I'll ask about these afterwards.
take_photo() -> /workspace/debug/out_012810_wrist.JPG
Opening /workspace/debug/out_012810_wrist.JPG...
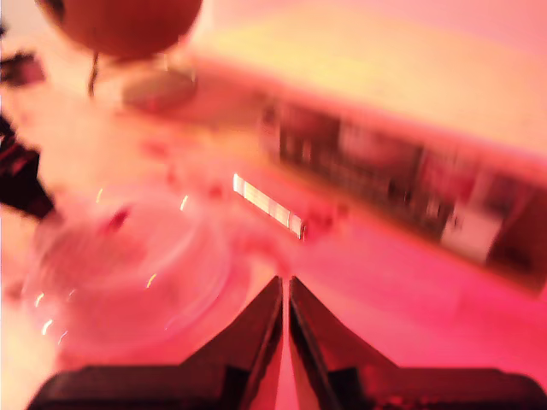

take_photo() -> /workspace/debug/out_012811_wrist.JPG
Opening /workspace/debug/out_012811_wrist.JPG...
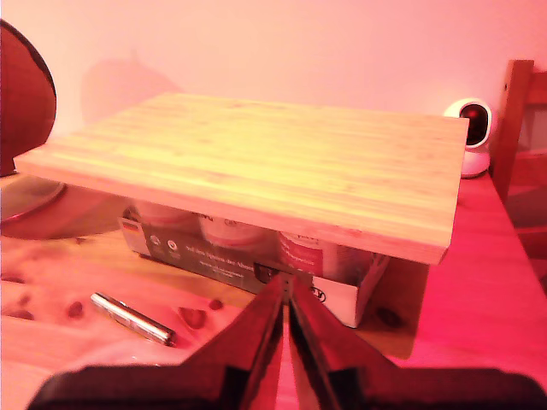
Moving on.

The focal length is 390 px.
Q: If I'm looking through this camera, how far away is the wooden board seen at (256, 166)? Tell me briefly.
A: The wooden board seen at (256, 166) sits about 40 centimeters away.
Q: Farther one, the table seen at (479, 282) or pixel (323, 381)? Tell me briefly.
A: Probably the table seen at (479, 282).
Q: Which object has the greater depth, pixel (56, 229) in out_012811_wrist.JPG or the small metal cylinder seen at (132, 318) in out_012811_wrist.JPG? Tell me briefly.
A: Pixel (56, 229) in out_012811_wrist.JPG, by depth.
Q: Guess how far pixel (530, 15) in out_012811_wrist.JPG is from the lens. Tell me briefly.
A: I'd say 54 centimeters.
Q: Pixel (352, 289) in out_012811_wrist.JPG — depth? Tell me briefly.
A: Pixel (352, 289) in out_012811_wrist.JPG sits about 37 centimeters away.
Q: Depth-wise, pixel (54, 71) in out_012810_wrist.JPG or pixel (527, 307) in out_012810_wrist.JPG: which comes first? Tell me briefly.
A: Pixel (527, 307) in out_012810_wrist.JPG is closer.
